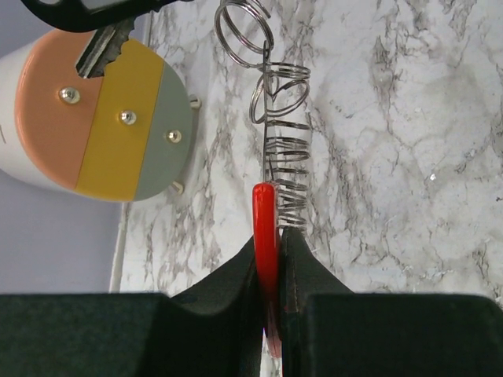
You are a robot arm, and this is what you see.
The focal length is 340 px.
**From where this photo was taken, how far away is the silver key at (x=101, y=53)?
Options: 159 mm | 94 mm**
94 mm

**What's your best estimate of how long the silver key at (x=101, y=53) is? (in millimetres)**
19 mm.

